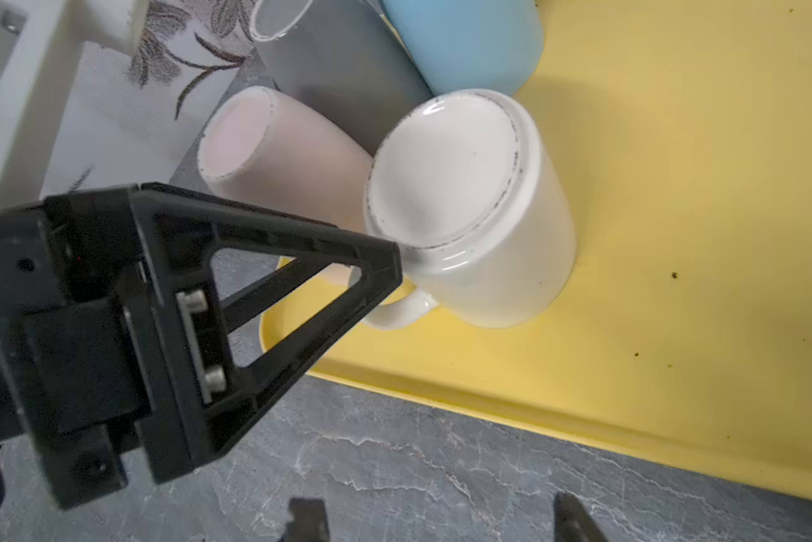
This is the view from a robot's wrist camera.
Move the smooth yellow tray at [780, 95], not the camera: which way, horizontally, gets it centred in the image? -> left
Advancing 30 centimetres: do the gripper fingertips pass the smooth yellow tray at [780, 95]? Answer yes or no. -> yes
